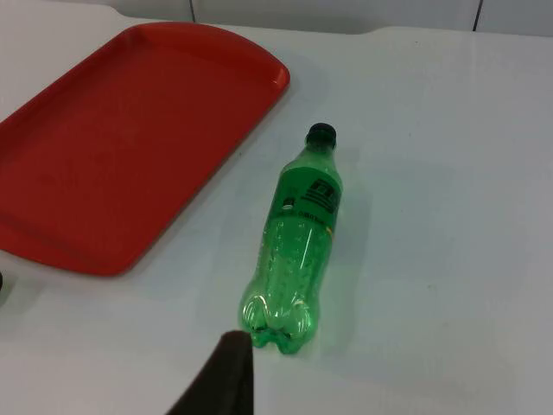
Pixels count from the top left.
Q: Not the length, the width: how wide is the bottle at (279, 304)? Reply in plain English.
A: Best guess: 5.8 cm.
Q: What depth does the camera see the tray at? Reply in plain English.
A: 58.5 cm.
Q: Let me know the depth of the black cap at (321, 133). Reply in plain English.
A: 53.1 cm or so.
Q: Could you work out the distance between the black cap at (321, 133) and the tray at (112, 149)? Reply in plain English.
A: The distance is about 23.3 cm.
